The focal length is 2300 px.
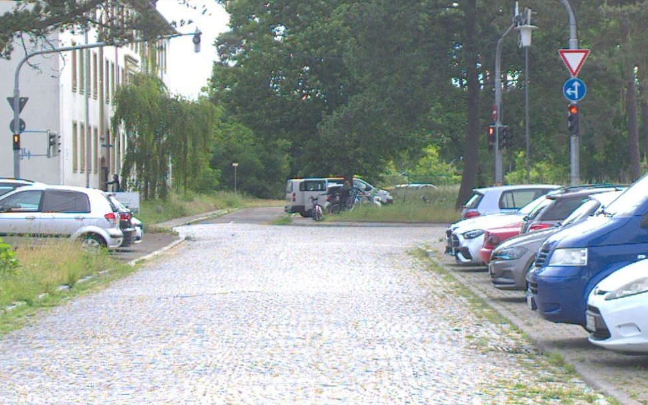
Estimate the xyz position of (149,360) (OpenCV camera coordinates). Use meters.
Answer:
(-1.54, 1.38, 20.25)

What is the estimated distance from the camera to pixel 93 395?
55.5 feet

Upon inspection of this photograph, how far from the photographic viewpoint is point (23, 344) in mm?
23124

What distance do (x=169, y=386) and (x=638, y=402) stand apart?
3.56m

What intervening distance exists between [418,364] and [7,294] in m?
9.77

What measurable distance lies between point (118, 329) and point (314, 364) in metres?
5.16

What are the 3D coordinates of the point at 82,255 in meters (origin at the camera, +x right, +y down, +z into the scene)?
(-4.16, 0.90, 39.51)

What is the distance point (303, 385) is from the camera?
1779 cm

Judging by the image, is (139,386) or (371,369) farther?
(371,369)

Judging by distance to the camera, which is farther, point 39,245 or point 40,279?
point 39,245

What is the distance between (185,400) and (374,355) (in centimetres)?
508

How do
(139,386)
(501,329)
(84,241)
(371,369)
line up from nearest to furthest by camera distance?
(139,386), (371,369), (501,329), (84,241)

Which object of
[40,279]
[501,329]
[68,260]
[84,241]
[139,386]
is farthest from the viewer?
[84,241]

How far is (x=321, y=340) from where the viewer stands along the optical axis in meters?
22.8

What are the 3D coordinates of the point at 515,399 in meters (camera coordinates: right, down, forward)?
(1.43, 1.46, 17.09)

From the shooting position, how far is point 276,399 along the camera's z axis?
16269mm

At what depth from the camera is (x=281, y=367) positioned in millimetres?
19265

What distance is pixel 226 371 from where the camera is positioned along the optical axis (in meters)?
18.9

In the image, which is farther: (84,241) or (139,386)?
(84,241)

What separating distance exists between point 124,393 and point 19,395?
0.85 m

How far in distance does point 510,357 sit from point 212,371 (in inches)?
153

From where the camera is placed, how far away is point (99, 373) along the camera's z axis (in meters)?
19.0

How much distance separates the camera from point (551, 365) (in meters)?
20.8
